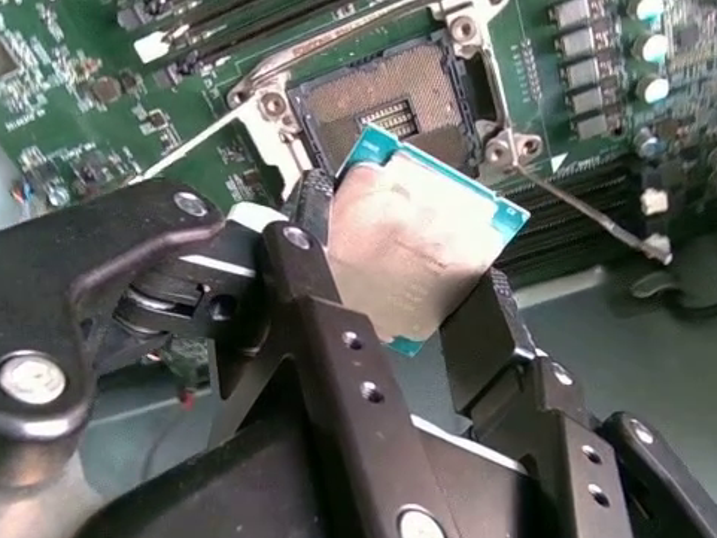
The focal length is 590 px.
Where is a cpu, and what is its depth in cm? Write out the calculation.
Position in the image: (418, 234)
Opposite edges: (329, 202), (472, 287)
Apparent span = √((472 - 329)² + (287 - 202)²) = 166 px
True span ≈ 4.3 cm
Depth = focal length · true span / apparent span = 590 · 4.3 / 166 = 15.3 cm
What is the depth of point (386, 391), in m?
0.080
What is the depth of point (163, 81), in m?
0.193
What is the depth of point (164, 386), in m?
0.304
